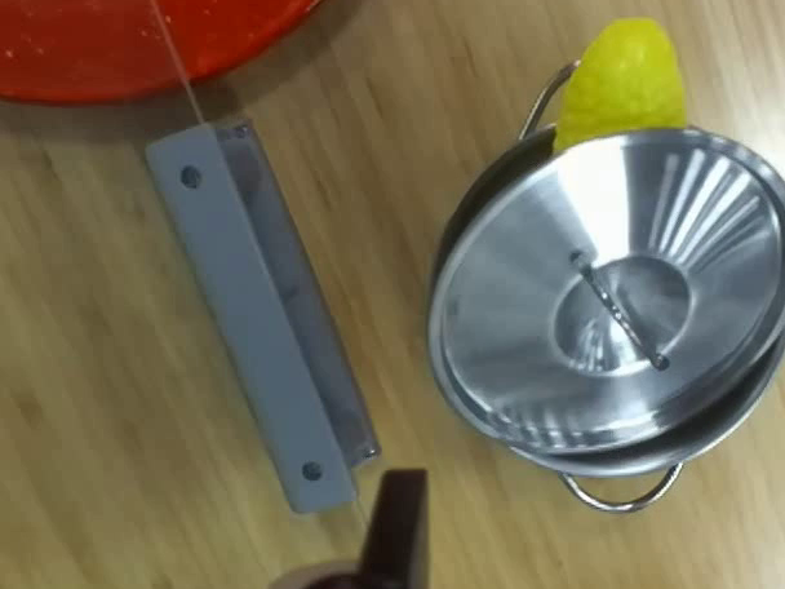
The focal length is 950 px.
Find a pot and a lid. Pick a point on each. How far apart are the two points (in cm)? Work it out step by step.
Pot: pixel (628, 465), depth: about 32.5 cm
Lid: pixel (517, 362), depth: about 29.7 cm
Offset across the image: about 5.2 cm
Depth offset = 32.5 - 29.7 = 2.8 cm
Straight-line distance = sqrt(offset across the image^2 + depth offset^2) = sqrt(5.2^2 + 2.8^2) = 5.9 cm
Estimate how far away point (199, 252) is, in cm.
30.1
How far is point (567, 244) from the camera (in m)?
0.274
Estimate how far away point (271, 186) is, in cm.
33.7
